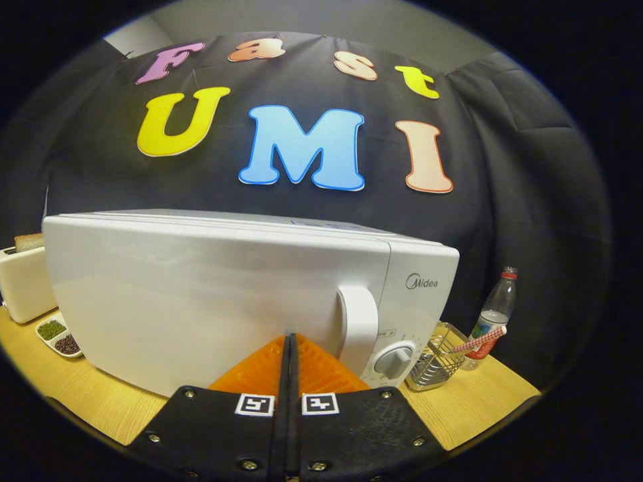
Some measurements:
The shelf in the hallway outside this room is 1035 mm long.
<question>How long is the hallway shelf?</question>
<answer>The hallway shelf is 1035 mm long.</answer>
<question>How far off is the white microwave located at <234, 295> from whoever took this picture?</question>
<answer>approximately 114 mm</answer>
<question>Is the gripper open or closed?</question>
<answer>The gripper looks closed, with its two orange fingers meeting in the middle.</answer>
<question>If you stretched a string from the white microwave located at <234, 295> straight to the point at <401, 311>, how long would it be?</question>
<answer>approximately 109 mm</answer>
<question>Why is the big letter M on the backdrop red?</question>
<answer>The big letter M is not red; it is blue.</answer>
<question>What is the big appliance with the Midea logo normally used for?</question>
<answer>It is a microwave, normally used for heating up food.</answer>
